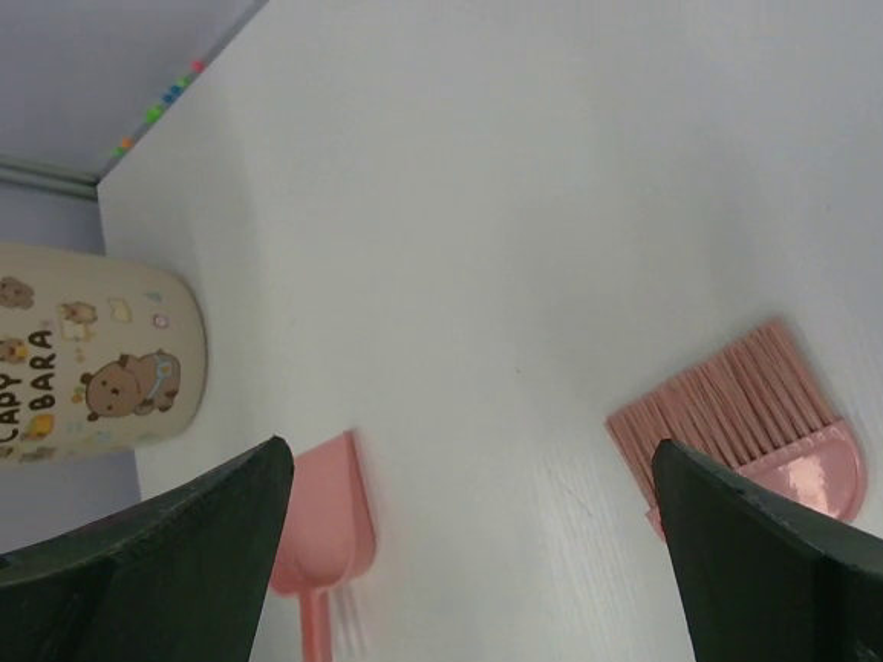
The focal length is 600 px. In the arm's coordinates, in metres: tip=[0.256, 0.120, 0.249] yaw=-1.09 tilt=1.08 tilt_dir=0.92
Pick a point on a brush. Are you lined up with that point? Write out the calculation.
Brush: at (750, 405)
Spot straight below the gripper: (734, 427)
Gap right in the picture: about 0.009 m
Gap up in the picture: about 0.012 m
Picture right, in the arm's axes = (cos(yaw), sin(yaw)) = (cos(-1.09), sin(-1.09)) = (0.462, -0.887)
Picture up, in the arm's axes = (-sin(yaw), cos(yaw)) = (0.887, 0.462)
Move = gap right * picture right + gap up * picture up = 0.009 * (0.462, -0.887) + 0.012 * (0.887, 0.462) = (0.015, -0.002) m
Target = tip + move = (0.256, 0.120) + (0.015, -0.002) = (0.271, 0.118) m
Length of the move = sqrt(0.015^2 + (-0.002)^2) = 0.015 m
Lined up (within 0.02 m)? 0.015 < 0.02, so yes
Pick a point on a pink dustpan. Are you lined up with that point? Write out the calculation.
Pink dustpan: at (328, 534)
Spot straight below the gripper: (734, 427)
Gap right in the picture: about -0.357 m
Gap up in the picture: about -0.108 m
Picture right, in the arm's axes = (cos(yaw), sin(yaw)) = (cos(-1.09), sin(-1.09)) = (0.462, -0.887)
Picture up, in the arm's axes = (-sin(yaw), cos(yaw)) = (0.887, 0.462)
Move = gap right * picture right + gap up * picture up = -0.357 * (0.462, -0.887) + (-0.108) * (0.887, 0.462) = (-0.261, 0.267) m
Target = tip + move = (0.256, 0.120) + (-0.261, 0.267) = (-0.005, 0.387) m
Length of the move = sqrt((-0.261)^2 + 0.267^2) = 0.373 m
Lined up (within 0.02 m)? 0.373 >= 0.02, so no
